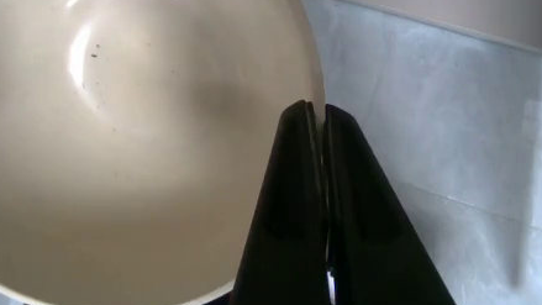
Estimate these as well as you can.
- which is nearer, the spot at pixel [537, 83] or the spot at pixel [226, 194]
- the spot at pixel [226, 194]
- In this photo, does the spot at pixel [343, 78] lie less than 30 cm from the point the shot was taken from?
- no
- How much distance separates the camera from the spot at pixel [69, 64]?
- about 19.1 cm
